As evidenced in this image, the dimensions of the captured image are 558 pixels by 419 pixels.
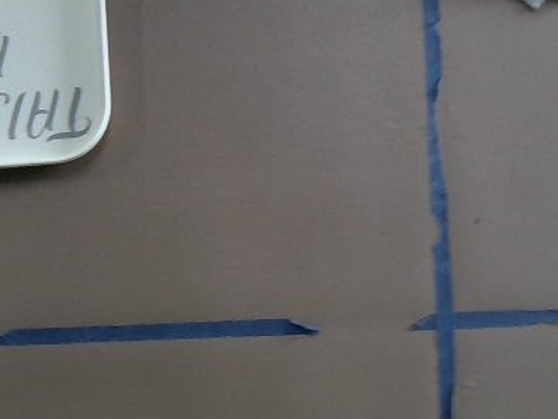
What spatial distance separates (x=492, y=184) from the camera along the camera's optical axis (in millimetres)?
392

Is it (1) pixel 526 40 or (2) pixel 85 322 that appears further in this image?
(1) pixel 526 40

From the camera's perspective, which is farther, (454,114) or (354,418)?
(454,114)

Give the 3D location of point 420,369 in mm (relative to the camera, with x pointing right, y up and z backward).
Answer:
(82, -93, -377)

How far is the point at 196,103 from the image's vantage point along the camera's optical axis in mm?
398

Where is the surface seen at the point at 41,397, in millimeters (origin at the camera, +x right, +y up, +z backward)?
(-140, -111, -373)

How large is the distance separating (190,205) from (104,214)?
52mm

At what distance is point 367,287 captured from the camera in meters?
0.383

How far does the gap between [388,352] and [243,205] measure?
121 mm

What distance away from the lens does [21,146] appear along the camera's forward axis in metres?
0.392

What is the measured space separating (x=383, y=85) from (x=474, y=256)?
11.6 cm

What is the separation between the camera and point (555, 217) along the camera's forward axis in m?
0.390

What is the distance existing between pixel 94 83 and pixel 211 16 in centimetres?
8.3

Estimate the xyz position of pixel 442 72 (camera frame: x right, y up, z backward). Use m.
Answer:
(0.098, 0.082, -0.402)

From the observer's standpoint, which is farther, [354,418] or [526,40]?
[526,40]

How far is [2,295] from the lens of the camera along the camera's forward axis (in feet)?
1.250

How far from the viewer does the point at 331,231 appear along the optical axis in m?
0.388

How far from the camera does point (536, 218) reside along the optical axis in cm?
39.0

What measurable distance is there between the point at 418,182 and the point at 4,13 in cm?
27.4

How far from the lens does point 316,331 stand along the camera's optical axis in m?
0.379

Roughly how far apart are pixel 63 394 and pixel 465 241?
0.833 feet
